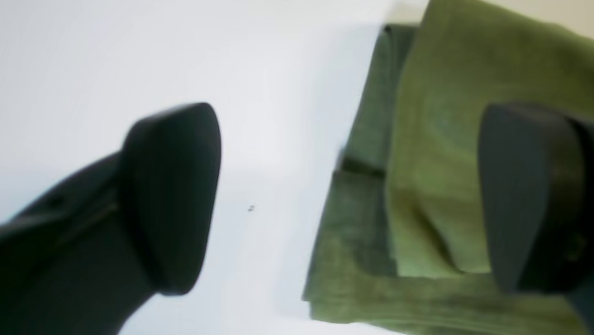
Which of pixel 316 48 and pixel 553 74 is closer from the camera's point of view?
pixel 553 74

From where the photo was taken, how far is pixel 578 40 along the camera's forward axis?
14.4 centimetres

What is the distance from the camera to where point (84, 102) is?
22.1 cm

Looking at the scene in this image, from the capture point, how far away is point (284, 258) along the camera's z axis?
0.625ft

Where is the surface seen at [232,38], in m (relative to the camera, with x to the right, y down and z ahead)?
(-0.029, -0.059, 0.212)

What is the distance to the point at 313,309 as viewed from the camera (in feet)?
0.568

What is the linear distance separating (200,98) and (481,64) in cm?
12.3

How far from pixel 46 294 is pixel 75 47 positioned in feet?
0.622

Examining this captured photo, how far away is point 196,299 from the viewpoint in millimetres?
195

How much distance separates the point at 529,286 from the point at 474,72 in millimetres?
91

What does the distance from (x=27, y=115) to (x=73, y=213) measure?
181mm

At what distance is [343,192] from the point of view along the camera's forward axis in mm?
183

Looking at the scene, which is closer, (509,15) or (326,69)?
(509,15)

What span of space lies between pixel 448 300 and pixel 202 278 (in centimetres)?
10.1

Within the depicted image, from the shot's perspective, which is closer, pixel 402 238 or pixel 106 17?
pixel 402 238

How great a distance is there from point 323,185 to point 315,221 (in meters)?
0.015

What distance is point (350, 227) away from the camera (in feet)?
0.583

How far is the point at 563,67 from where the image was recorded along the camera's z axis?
0.476ft

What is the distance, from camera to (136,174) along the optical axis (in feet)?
0.259

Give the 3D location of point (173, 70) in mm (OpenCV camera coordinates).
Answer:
(-55, -44, 215)

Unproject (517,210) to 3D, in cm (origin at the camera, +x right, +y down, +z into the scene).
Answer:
(4.1, 0.8, 8.0)
